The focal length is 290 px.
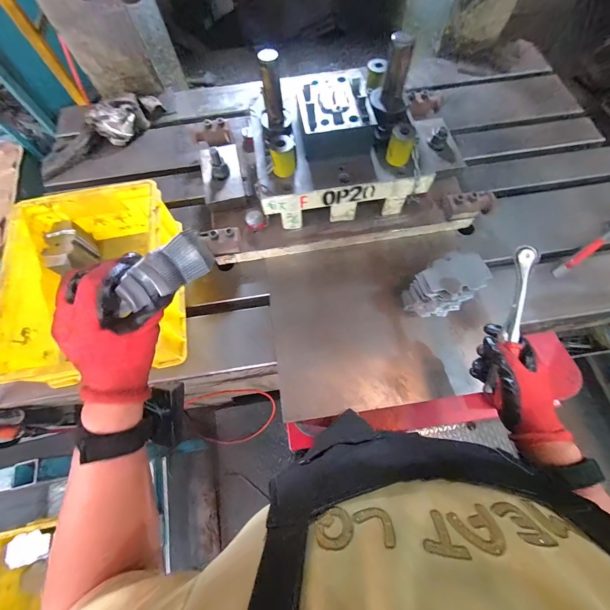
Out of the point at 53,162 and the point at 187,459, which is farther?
the point at 187,459

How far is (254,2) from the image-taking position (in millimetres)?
1497

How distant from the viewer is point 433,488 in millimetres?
241

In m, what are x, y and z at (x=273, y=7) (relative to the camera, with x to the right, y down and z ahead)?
(-0.165, -1.549, 1.494)

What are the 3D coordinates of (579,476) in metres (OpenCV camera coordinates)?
(0.329, 0.205, 0.344)

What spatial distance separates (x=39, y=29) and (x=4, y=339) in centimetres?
117.3

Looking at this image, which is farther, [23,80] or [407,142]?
[23,80]

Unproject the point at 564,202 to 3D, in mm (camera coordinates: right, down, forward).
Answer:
(627, -248, 694)

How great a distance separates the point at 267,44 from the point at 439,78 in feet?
3.77

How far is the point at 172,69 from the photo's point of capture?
3.576 ft

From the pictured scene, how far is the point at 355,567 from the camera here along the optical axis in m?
0.18

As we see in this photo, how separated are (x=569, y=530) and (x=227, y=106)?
3.689 ft

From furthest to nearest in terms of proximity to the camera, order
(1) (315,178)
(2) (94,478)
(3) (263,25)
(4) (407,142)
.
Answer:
(3) (263,25)
(1) (315,178)
(4) (407,142)
(2) (94,478)

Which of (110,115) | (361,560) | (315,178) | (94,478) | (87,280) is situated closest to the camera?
(361,560)

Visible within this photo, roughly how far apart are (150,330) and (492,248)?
70.3 centimetres

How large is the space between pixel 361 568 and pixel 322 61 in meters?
2.06

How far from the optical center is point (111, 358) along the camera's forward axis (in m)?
0.26

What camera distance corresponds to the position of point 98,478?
0.28 m

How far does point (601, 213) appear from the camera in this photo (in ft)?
2.25

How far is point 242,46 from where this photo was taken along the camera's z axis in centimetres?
168.3

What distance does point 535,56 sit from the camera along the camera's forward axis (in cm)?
109.5

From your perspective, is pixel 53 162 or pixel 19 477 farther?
pixel 53 162

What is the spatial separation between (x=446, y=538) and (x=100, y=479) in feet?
1.00
